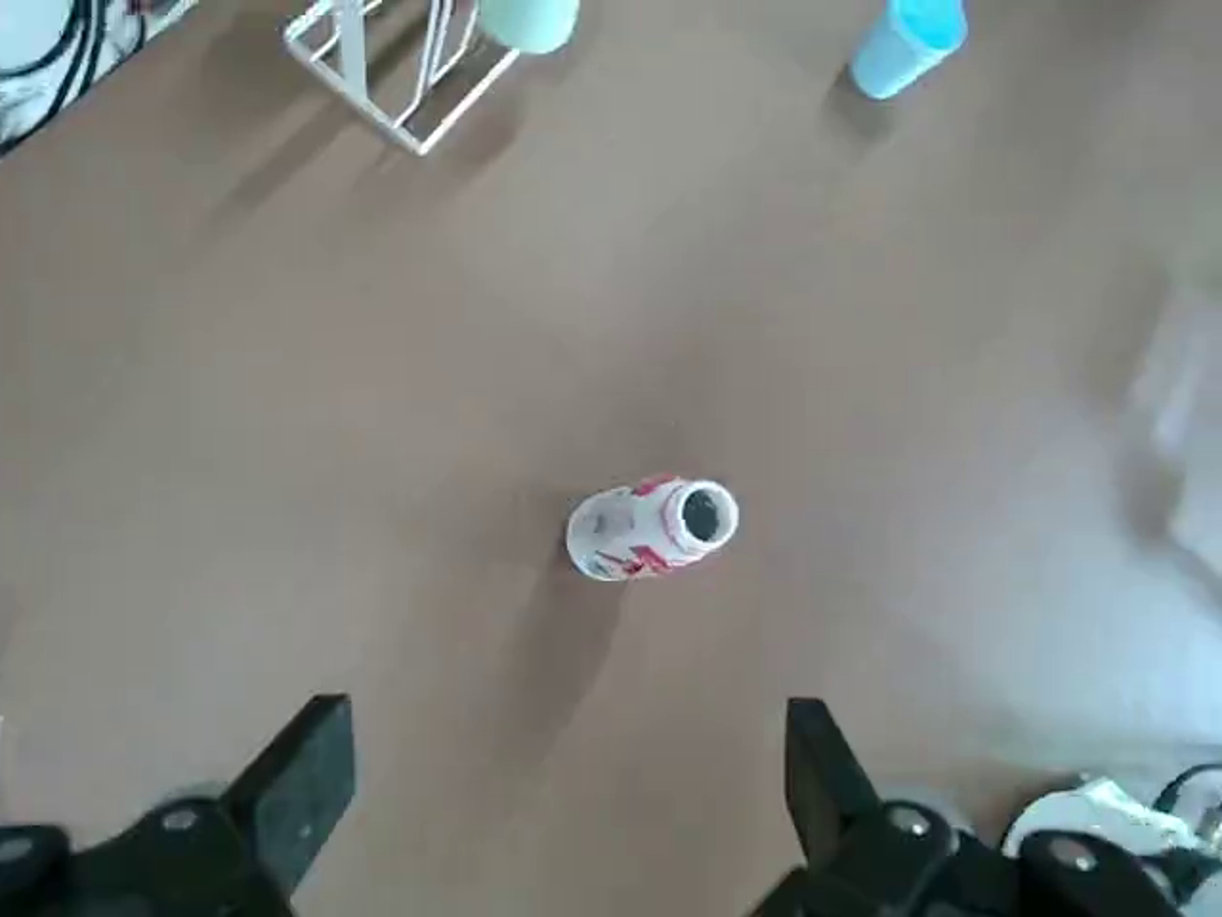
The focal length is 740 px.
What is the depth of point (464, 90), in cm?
60.4
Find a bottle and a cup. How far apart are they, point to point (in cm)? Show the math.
Bottle: at (650, 528), depth: about 41.9 cm
Cup: at (905, 41), depth: about 64.5 cm
Gap across the image: about 47.3 cm
Depth gap = 64.5 - 41.9 = 22.6 cm
Total distance = sqrt(gap across the image^2 + depth gap^2) = sqrt(47.3^2 + 22.6^2) = 52.4 cm
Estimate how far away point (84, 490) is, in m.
0.485
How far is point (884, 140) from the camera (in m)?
0.727
